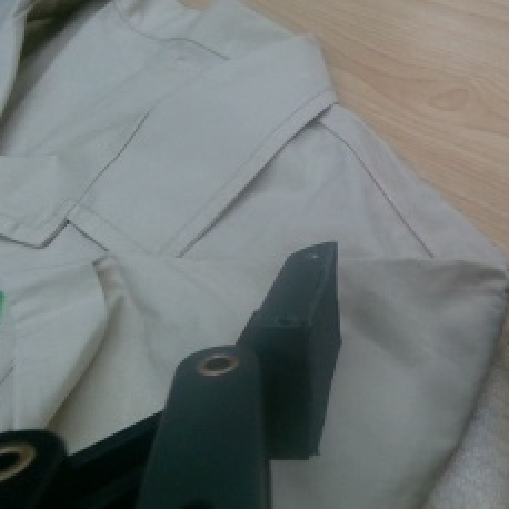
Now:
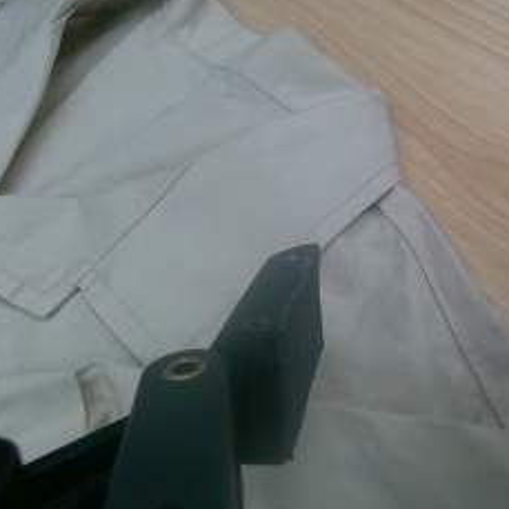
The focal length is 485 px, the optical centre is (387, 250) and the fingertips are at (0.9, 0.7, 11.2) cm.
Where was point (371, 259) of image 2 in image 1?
[317, 160]
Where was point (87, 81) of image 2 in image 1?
[53, 67]
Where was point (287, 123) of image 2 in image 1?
[235, 68]
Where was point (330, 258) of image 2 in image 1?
[280, 162]
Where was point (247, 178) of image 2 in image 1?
[203, 113]
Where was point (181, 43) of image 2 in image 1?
[133, 27]
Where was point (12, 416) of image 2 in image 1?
[43, 298]
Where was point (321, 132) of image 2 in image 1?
[262, 69]
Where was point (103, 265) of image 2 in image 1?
[87, 198]
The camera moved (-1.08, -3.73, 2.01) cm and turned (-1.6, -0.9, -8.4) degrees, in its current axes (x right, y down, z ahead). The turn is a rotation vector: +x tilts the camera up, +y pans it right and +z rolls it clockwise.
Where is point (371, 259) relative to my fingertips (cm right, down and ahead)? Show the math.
Match in image 1: (317, 160)
Lens distortion: small
With the camera's turn undone = (317, 160) rotated by (1.6, 0.9, 8.4) degrees = (339, 137)
Disparity in y = 137 − 259 = -122 px
Pixels from centre = 137 − 250 = -113 px
Depth = (focal length × move down − pixels from centre × move ahead) / disparity = (485 × (-3.73) − (-113) × 2.01) / (-122) = (-1809.05 − (-227.13)) / (-122) = -1581.92 / (-122) = 13.0 cm
Right of the camera = (x − centre x) × depth / focal length = (371 − 387) × 13.0 / 485 = -0.4 cm
Down from the camera = (y − centre y) × depth / focal length = (259 − 250) × 13.0 / 485 = 0.2 cm
From the fingertips = (right, down, depth) − fingertips = (-0.4, 0.2, 13.0) − (0.9, 0.7, 11.2) = (-1.3, -0.5, 1.8) cm
Between the fingers? no
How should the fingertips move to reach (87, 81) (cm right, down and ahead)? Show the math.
Match in image 1: (53, 67)
Lens distortion: small
With the camera's turn undone = (53, 67) rotated by (1.6, 0.9, 8.4) degrees = (91, 7)
Disparity in y = 7 − 81 = -74 px
Pixels from centre = 7 − 250 = -243 px
Depth = (focal length × move down − pixels from centre × move ahead) / disparity = (485 × (-3.73) − (-243) × 2.01) / (-74) = (-1809.05 − (-488.43)) / (-74) = -1320.62 / (-74) = 17.8 cm
Right of the camera = (x − centre x) × depth / focal length = (87 − 387) × 17.8 / 485 = -11.0 cm
Down from the camera = (y − centre y) × depth / focal length = (81 − 250) × 17.8 / 485 = -6.2 cm
From the fingertips = (right, down, depth) − fingertips = (-11.0, -6.2, 17.8) − (0.9, 0.7, 11.2) = (-11.9, -6.9, 6.6) cm
Between the fingers? no
